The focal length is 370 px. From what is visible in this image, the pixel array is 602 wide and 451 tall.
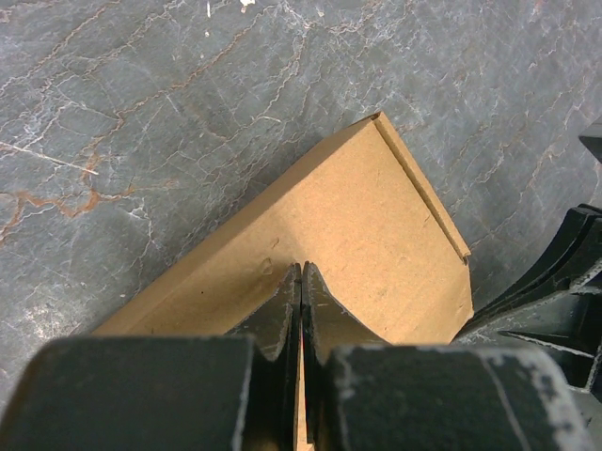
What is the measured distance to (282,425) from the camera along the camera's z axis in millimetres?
64

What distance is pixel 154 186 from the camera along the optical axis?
0.584 feet

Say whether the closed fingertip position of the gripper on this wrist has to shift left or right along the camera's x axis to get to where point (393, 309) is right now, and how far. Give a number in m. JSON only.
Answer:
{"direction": "right", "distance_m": 0.044}

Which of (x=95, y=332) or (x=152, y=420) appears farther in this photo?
(x=95, y=332)

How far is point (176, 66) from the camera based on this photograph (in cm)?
18.4

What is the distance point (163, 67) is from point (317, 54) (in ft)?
0.294

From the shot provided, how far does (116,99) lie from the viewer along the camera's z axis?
6.76 inches

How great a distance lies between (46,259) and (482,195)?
275mm

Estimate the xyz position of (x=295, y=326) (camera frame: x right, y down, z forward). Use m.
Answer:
(-0.003, 0.023, 0.086)

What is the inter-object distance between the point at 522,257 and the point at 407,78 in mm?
171

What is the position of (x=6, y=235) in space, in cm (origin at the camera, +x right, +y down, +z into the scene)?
(-12.5, 0.4, 15.2)

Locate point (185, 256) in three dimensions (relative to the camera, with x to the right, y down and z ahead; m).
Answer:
(-0.057, 0.014, 0.172)

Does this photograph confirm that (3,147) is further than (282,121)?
No

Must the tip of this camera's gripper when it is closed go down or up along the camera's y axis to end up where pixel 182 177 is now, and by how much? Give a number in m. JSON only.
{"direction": "up", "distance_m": 0.044}

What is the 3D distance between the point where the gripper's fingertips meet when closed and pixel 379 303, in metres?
0.045

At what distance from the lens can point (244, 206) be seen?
197 mm

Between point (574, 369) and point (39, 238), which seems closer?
point (39, 238)

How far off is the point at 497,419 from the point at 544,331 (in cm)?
23.2

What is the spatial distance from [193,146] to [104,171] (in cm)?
4.3

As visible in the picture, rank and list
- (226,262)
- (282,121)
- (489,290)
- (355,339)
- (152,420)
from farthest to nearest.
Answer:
(489,290) → (282,121) → (226,262) → (355,339) → (152,420)

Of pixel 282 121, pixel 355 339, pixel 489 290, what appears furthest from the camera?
pixel 489 290

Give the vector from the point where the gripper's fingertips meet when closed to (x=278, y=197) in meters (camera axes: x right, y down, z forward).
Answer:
(-0.009, -0.031, 0.005)

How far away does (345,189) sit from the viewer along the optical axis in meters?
0.164

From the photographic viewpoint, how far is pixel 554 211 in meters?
0.317

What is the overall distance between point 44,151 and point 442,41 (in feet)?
0.846

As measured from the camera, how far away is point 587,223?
21.5cm

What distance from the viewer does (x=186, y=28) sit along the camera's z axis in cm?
18.7
